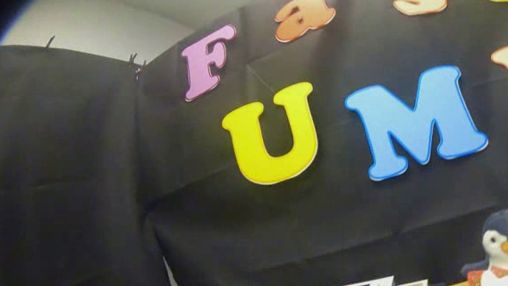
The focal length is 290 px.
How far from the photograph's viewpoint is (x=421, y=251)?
65.6cm

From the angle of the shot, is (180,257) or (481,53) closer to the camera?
(481,53)

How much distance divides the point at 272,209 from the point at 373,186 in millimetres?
339

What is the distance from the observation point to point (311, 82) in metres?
0.943

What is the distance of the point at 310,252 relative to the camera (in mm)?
842

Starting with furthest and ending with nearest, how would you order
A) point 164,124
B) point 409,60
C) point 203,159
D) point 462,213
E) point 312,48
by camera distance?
point 164,124 → point 203,159 → point 312,48 → point 409,60 → point 462,213

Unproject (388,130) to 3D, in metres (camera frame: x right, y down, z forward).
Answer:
(0.370, -0.050, 0.768)

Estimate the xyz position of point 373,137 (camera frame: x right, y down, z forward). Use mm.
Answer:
(334, -24, 789)

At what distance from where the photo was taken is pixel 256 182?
0.983 meters

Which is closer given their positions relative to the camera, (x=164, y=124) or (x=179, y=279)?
(x=179, y=279)

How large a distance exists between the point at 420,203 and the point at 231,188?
2.075 feet

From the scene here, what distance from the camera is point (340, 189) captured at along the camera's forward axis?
2.696ft

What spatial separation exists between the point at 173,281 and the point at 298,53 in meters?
1.149

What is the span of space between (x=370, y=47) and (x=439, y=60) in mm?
221

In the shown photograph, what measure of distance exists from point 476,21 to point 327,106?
0.587 meters

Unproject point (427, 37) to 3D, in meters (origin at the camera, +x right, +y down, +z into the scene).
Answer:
(0.480, -0.416, 0.759)

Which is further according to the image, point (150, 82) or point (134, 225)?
point (150, 82)

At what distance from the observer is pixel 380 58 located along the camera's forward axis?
829 mm

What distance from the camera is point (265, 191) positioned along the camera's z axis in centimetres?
96.1

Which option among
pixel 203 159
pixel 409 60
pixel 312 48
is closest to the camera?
pixel 409 60

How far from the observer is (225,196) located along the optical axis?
3.443 feet

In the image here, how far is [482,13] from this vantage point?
0.672 meters

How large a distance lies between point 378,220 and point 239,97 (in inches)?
27.41
